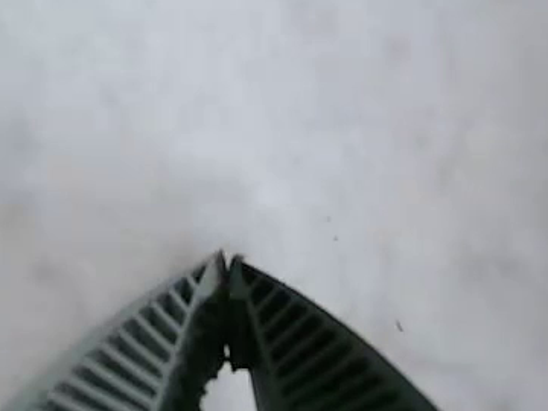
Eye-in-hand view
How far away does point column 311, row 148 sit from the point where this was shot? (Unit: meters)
~0.133 meters
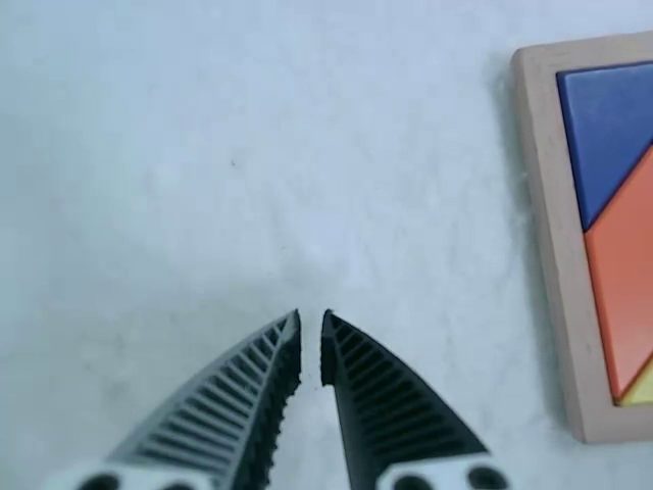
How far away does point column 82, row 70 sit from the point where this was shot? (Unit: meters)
~0.155 meters
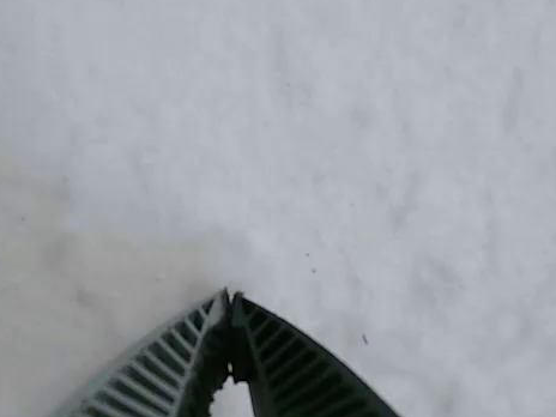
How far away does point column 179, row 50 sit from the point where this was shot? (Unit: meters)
~0.132 meters
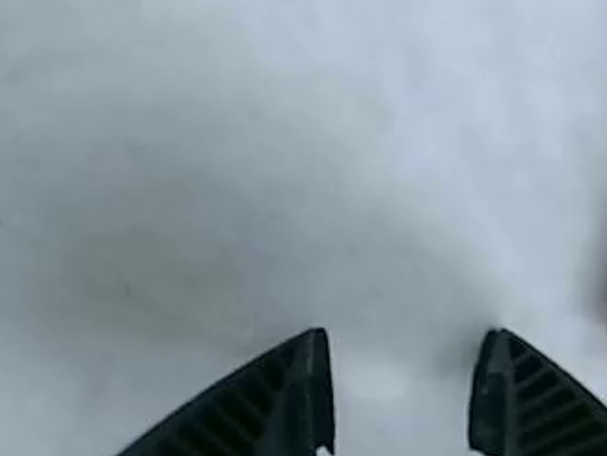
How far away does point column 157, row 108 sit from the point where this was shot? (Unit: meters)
~0.109 meters
